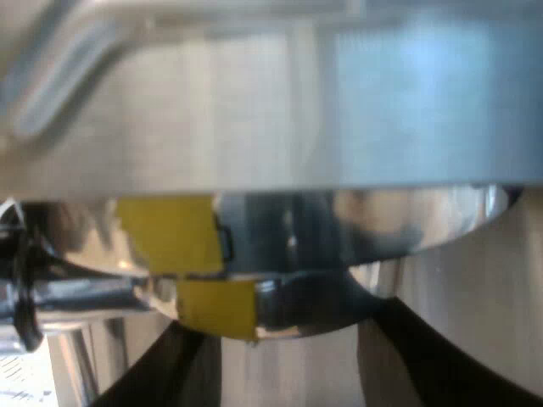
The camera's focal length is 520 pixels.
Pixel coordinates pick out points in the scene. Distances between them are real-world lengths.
Straight-line distance, the point at (x=441, y=363) to the point at (x=389, y=337): 0.011 meters.
Seen from the camera, the point at (x=218, y=327) lies at a depth of 0.087 meters.
The direct distance between the point at (x=377, y=377) and the point at (x=444, y=356) works out to 0.021 meters.
The camera's distance to the point at (x=389, y=337) comes out to 0.086 meters.
distance from the point at (x=414, y=365) to the point at (x=218, y=327) is roughly 0.032 meters
From the viewpoint of this photo, the point at (x=398, y=375) is 0.082 meters away.
Along the camera's viewing axis, the point at (x=444, y=356) is 0.078 meters out.
